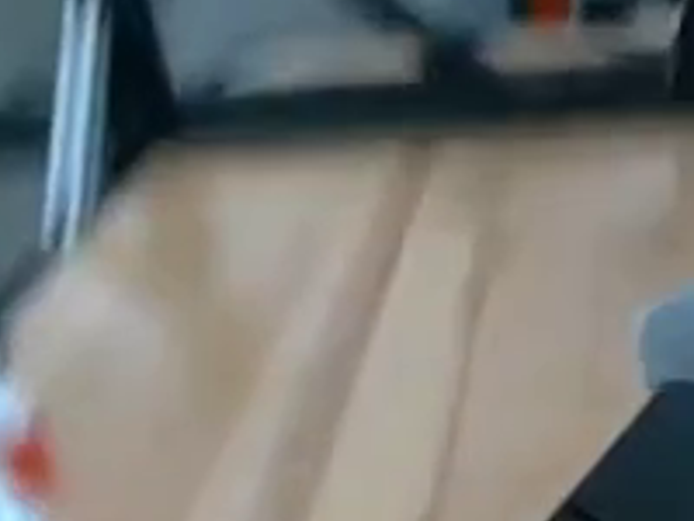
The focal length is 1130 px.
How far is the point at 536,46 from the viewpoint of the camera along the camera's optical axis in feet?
2.436

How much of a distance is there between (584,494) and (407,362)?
41.6 centimetres

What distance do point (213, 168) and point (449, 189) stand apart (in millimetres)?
159

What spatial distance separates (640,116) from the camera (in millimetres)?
674

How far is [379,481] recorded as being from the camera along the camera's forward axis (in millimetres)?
428

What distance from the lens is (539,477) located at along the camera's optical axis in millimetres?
409

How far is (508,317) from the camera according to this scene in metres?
0.508

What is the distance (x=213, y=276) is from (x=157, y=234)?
67 mm

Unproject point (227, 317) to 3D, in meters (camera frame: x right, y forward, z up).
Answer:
(-0.052, 0.555, -0.026)

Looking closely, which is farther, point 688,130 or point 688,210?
point 688,130

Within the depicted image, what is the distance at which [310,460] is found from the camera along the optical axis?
448mm

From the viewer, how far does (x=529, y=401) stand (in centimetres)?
45.0

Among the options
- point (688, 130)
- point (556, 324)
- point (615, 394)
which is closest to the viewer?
point (615, 394)

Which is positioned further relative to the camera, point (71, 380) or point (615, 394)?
point (71, 380)

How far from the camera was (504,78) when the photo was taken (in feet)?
2.270

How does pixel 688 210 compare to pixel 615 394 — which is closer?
pixel 615 394

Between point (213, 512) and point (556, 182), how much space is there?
27.6cm

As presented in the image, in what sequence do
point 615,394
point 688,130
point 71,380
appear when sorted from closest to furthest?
point 615,394
point 71,380
point 688,130

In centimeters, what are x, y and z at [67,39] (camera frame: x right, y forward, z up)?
(-15.3, 69.4, 12.7)

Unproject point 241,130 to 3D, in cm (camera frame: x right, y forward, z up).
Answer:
(-6.2, 74.5, 8.3)

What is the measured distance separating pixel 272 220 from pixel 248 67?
0.216m

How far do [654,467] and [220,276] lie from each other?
522 mm

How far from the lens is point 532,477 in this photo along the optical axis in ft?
1.345
